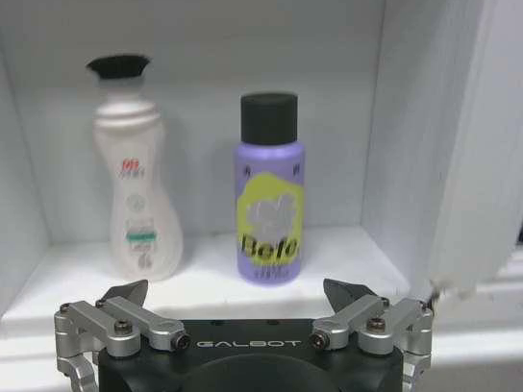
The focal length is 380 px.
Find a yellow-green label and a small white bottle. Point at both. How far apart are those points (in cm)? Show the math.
Yellow-green label: pixel (269, 204), depth ≈ 23.1 cm
Small white bottle: pixel (129, 128), depth ≈ 21.6 cm
Gap across the image ≈ 9.3 cm
Depth gap = 23.1 − 21.6 = 1.5 cm
Distance = √(gap across the image² + depth gap²) = √(9.3² + 1.5²) = 9.4 cm
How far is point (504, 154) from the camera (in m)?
0.19
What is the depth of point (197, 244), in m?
0.30
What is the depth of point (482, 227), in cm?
20.7
